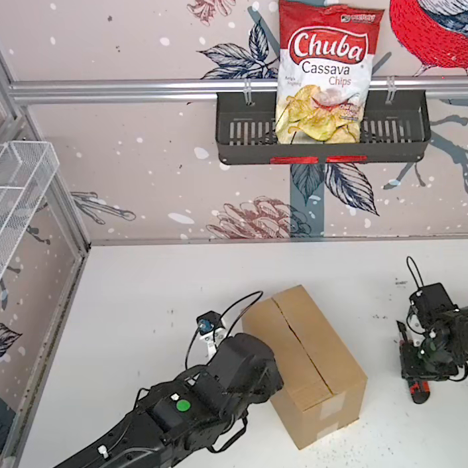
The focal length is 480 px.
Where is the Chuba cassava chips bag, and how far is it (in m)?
(312, 111), 0.890 m
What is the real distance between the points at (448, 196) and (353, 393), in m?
0.637
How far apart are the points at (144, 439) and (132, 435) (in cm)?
1.3
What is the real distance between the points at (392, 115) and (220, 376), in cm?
66.1
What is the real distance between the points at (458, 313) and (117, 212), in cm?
86.5
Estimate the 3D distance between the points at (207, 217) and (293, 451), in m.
0.626
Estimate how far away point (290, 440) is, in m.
0.900
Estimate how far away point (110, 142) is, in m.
1.069
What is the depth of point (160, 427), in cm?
52.5
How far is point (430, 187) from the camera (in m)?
1.172
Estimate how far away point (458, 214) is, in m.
1.230
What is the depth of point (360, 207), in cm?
122.1
